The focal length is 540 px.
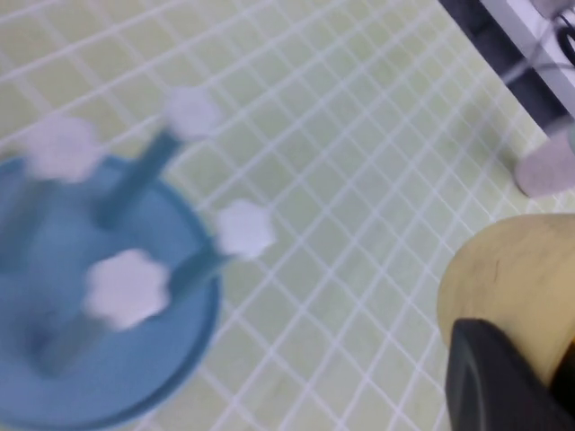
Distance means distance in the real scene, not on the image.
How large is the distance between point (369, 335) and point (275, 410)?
10.1 cm

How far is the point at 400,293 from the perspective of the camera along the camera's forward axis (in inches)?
17.50

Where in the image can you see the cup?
(517, 279)

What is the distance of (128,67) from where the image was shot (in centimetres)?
38.7

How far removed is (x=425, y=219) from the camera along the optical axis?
19.69 inches

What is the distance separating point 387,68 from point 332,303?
0.290 meters

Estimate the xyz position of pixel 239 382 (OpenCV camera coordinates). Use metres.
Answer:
(-0.031, 0.100, 0.338)

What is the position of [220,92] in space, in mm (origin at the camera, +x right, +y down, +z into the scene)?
(-54, -100, 426)

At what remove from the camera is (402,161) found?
1.707 ft

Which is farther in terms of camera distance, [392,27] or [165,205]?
[392,27]

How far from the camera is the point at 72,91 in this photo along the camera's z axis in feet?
1.177

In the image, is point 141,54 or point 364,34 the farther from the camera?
point 364,34

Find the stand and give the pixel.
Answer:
[109, 287]

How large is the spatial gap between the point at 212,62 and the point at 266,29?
0.084 meters

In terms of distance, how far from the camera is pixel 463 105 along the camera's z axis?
622 millimetres

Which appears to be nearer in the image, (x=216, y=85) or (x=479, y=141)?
(x=216, y=85)

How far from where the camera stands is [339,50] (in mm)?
541

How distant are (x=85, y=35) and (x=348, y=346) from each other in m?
0.285

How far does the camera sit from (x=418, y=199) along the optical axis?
1.663ft
